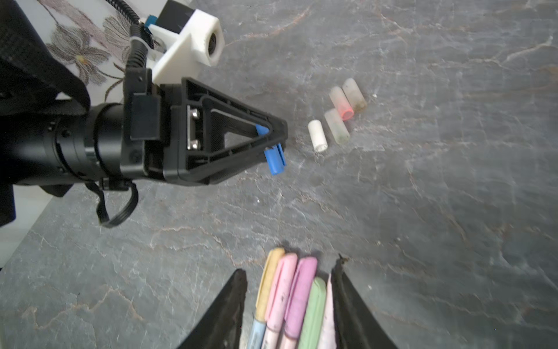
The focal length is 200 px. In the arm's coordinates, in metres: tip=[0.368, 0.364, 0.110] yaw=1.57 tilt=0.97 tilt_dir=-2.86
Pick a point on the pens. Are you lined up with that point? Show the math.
Pens: pixel (298, 286)
Spot straight below the gripper: (323, 278)
Gap right in the image ≈ -0.021 m
Gap up in the image ≈ -0.006 m
Image right, in the arm's axes = (cos(yaw), sin(yaw)) = (cos(1.57), sin(1.57)) = (0.001, 1.000)
Image up, in the arm's axes = (-sin(yaw), cos(yaw)) = (-1.000, 0.001)
Move = gap right * image right + gap up * image up = -0.021 * (0.001, 1.000) + (-0.006) * (-1.000, 0.001) = (0.006, -0.021) m
New position = tip + move = (0.368, 0.364) + (0.006, -0.021) = (0.374, 0.343) m
Length of the move = sqrt(0.006^2 + (-0.021)^2) = 0.022 m
Lined up (within 0.02 m)? 0.022 >= 0.02, so no
